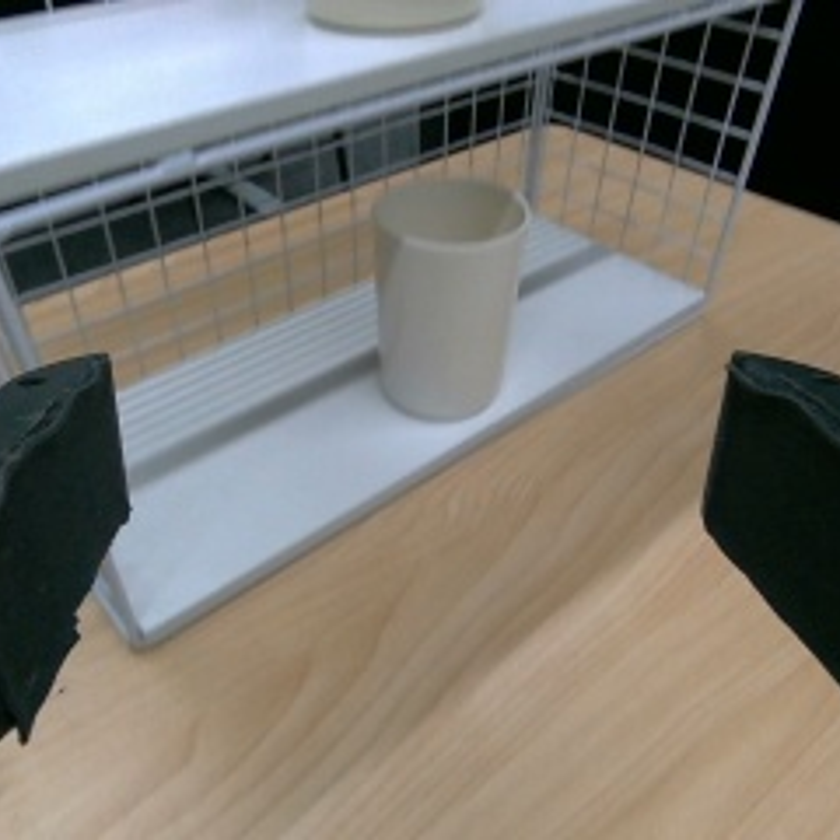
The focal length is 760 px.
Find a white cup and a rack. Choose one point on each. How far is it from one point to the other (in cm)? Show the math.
White cup: at (449, 222), depth ≈ 38.2 cm
Rack: at (145, 148), depth ≈ 20.3 cm
Gap across the image ≈ 10.5 cm
Depth gap = 38.2 - 20.3 = 17.9 cm
Distance = √(gap across the image² + depth gap²) = √(10.5² + 17.9²) = 20.8 cm
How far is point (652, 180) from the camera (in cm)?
64.4
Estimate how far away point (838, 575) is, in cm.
7.8
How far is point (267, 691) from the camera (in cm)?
29.9
